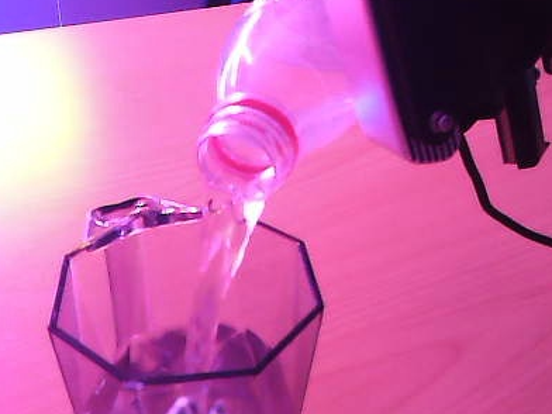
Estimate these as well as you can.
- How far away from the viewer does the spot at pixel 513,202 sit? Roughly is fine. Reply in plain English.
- The spot at pixel 513,202 appears at a camera distance of 435 millimetres.
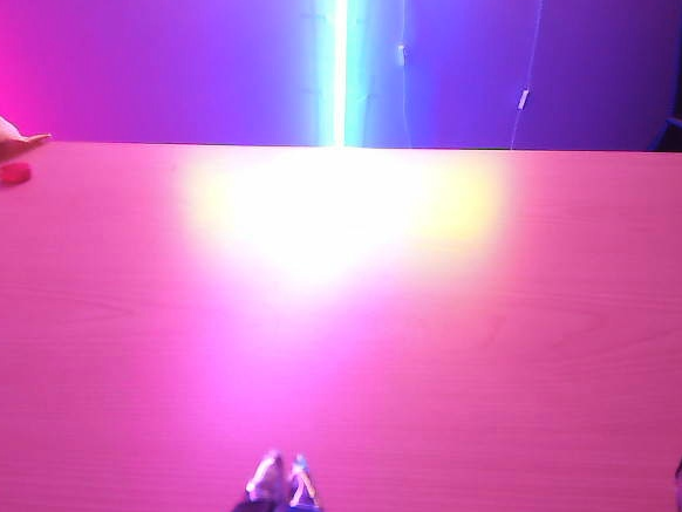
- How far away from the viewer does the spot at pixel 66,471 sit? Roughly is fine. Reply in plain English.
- The spot at pixel 66,471 appears at a camera distance of 268 millimetres.
